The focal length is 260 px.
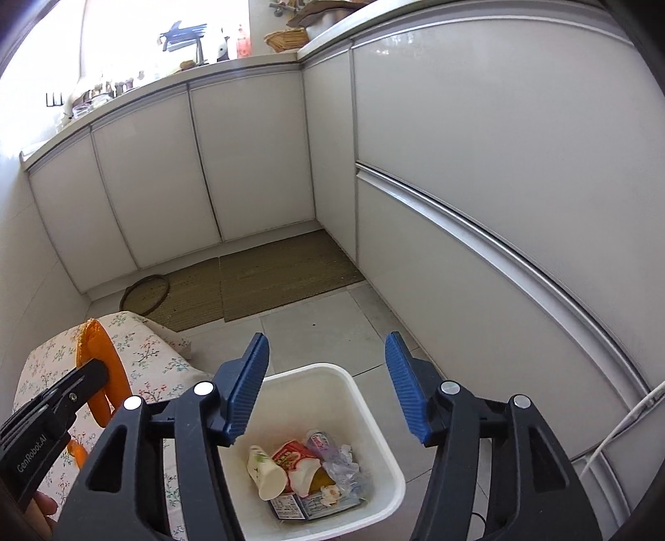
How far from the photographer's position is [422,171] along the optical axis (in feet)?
1.255

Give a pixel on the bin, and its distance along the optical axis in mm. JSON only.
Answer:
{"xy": [357, 395], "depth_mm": 292}

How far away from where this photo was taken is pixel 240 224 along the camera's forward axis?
38.16 inches

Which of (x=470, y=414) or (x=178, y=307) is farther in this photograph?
(x=178, y=307)

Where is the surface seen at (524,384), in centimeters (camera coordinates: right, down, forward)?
(28.5, 15.8, 26.3)

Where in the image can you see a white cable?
(614, 433)

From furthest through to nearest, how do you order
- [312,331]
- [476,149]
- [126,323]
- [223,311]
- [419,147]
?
[223,311] > [312,331] > [126,323] > [419,147] > [476,149]

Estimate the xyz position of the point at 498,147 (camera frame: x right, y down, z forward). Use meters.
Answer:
(0.205, -0.153, 0.228)

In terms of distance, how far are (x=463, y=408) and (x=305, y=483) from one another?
17.29 inches

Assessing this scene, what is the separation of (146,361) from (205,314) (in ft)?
1.460

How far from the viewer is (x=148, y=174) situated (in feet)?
2.299

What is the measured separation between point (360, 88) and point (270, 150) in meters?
0.482

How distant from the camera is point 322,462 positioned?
385mm

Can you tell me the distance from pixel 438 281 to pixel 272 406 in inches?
13.68

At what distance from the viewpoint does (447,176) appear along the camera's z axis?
33.3 centimetres

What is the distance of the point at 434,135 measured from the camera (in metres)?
0.323

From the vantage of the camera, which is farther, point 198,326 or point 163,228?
point 163,228

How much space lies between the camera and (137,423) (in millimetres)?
48

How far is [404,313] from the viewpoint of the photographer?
1.919 feet

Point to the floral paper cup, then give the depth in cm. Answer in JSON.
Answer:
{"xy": [265, 472], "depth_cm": 29.2}
